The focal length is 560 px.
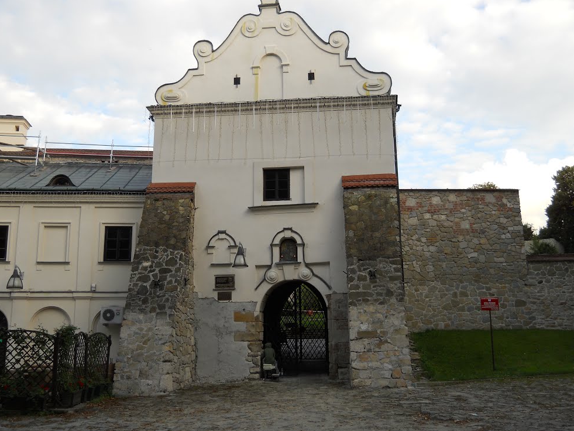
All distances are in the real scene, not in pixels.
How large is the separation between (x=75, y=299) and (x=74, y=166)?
219 inches

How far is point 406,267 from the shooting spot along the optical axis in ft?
62.7

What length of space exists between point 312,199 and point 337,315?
326 cm

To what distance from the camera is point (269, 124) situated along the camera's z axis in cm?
1629

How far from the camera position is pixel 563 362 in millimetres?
14989

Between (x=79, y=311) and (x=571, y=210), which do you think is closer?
(x=79, y=311)

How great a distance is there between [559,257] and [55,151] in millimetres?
24989

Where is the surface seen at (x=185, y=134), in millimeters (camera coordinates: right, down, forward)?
(-2994, -2367, 16512)

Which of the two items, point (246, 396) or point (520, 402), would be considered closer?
point (520, 402)

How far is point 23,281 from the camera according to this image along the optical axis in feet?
53.8

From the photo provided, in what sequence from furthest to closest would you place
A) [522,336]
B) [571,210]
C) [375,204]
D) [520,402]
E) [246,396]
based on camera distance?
[571,210], [522,336], [375,204], [246,396], [520,402]

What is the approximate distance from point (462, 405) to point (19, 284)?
1193 centimetres

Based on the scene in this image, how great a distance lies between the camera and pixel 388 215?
14.5 meters

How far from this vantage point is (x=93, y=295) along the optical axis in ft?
53.3

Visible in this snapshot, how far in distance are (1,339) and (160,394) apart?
12.2 ft

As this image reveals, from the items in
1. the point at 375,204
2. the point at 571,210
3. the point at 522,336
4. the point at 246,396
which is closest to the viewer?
the point at 246,396

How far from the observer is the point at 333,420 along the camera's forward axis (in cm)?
927

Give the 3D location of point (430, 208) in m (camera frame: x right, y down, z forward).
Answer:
(4.98, -0.26, 19.50)

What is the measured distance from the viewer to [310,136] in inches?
632

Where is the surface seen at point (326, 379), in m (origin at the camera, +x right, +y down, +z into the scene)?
(1.07, 4.45, 15.29)

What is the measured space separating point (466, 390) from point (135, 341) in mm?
7669

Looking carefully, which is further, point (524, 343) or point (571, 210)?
point (571, 210)

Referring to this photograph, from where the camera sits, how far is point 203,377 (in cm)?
1495
